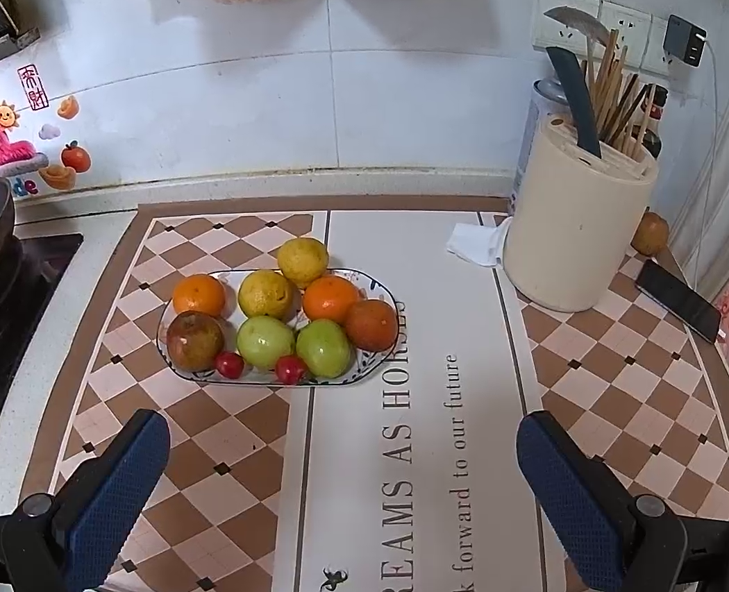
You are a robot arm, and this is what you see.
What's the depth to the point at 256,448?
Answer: 0.404 metres
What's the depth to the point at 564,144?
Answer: 0.397 metres
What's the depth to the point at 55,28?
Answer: 0.398 metres
